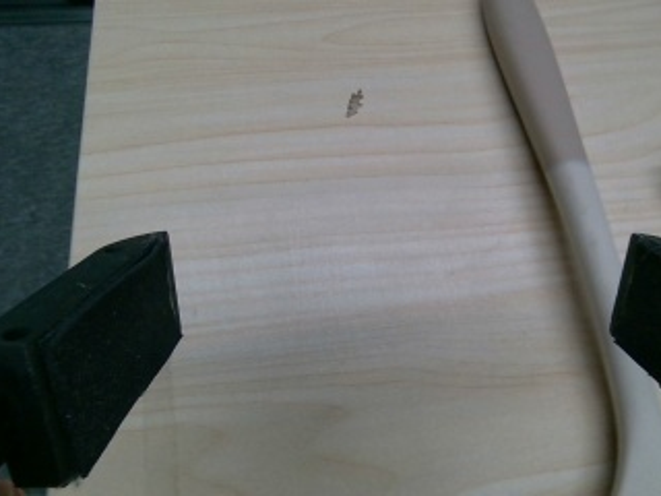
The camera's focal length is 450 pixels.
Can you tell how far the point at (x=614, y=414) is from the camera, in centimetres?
In camera coordinates, the point at (x=614, y=414) has a depth of 14.4 centimetres.
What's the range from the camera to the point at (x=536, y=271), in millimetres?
The estimated depth of the point at (x=536, y=271) from the camera is 164 millimetres.
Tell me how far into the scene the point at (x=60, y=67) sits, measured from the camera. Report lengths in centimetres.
Relative to the camera, the point at (x=60, y=67) sits at a depth of 98.8 centimetres.
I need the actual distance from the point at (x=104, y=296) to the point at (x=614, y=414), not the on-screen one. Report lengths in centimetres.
The distance of the point at (x=104, y=296) from the point at (x=614, y=414) is about 15.7 centimetres.
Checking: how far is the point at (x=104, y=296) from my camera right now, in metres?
From where the picture was taken, the point at (x=104, y=296) is about 0.071 metres away.
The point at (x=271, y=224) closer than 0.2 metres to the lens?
yes
